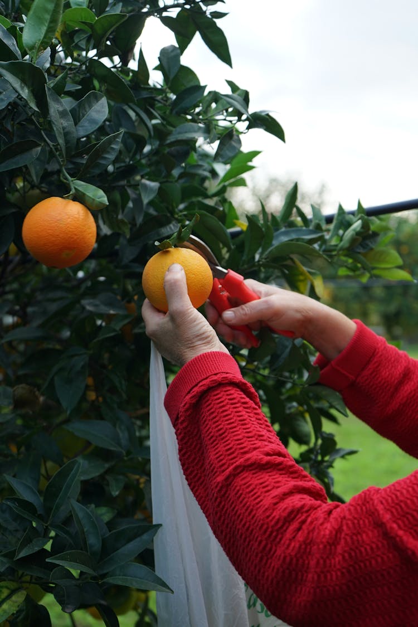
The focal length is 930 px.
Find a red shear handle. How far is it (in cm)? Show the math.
Pixel: (245, 295)
Edge pixels: (226, 275), (293, 336)
Size in pixels = √((293 - 226)² + (336 - 275)²) = 91 px
True size ≈ 10.9 cm
Distance = focal length × true size / size in pixels = 930 × 10.9 / 91 = 111.4 cm
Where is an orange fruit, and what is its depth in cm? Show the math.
Pixel: (59, 232)
Edge pixels: (23, 225), (95, 239)
Size in pixels = √((95 - 23)² + (239 - 225)²) = 73 px
True size ≈ 7.6 cm
Distance = focal length × true size / size in pixels = 930 × 7.6 / 73 = 96.8 cm
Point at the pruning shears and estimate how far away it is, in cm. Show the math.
Pixel: (227, 286)
Edge pixels: (189, 236), (287, 336)
Size in pixels = √((287 - 189)² + (336 - 236)²) = 140 px
True size ≈ 16.8 cm
Distance = focal length × true size / size in pixels = 930 × 16.8 / 140 = 111.6 cm
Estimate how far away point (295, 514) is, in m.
0.865
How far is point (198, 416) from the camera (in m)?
0.930
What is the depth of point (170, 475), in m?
1.022
